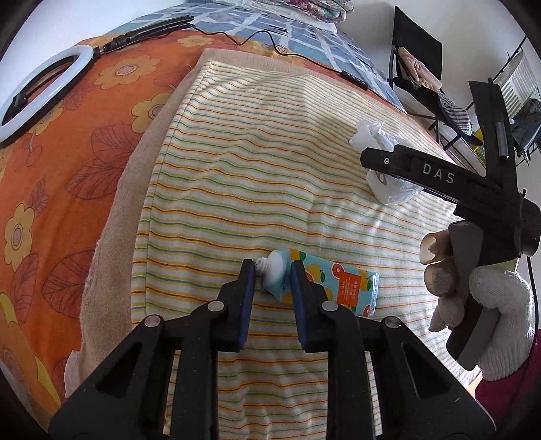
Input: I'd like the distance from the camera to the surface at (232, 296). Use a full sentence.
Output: From the viewpoint of this photo, the surface at (232, 296) is 8.8 centimeters away.
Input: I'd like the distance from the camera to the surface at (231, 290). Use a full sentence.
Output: From the viewpoint of this photo, the surface at (231, 290) is 9.3 centimeters away.
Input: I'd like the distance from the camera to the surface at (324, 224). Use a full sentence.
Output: From the viewpoint of this photo, the surface at (324, 224) is 15.8 centimeters away.
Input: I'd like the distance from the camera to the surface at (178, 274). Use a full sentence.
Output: From the viewpoint of this photo, the surface at (178, 274) is 11.2 centimeters away.
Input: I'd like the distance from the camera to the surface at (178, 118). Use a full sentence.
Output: From the viewpoint of this photo, the surface at (178, 118) is 16.1 centimeters away.
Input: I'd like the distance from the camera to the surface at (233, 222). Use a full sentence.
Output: From the viewpoint of this photo, the surface at (233, 222) is 13.9 centimeters away.
